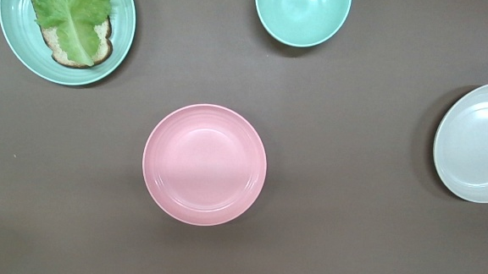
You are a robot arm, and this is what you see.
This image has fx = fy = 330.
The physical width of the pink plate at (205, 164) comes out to 0.20 m.
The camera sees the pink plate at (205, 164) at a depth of 0.55 m.
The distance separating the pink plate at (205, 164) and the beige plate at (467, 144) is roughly 0.43 m.
